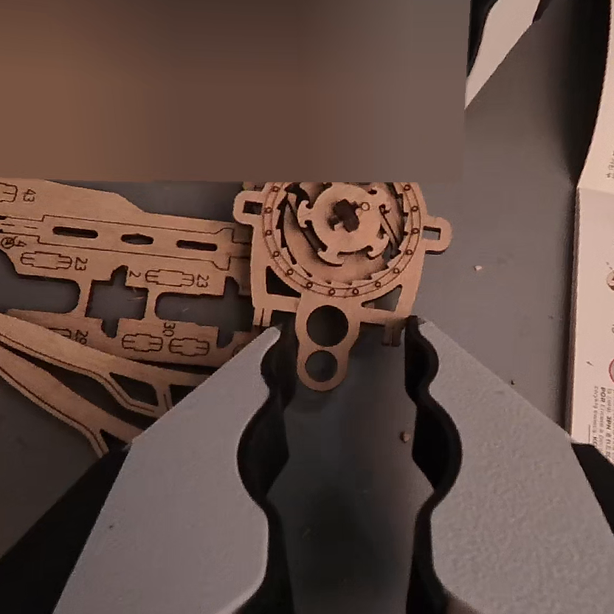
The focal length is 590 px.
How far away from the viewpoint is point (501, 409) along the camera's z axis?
0.098 m

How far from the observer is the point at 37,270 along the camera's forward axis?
159mm

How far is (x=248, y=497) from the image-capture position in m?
0.083

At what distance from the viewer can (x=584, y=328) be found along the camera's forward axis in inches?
6.29
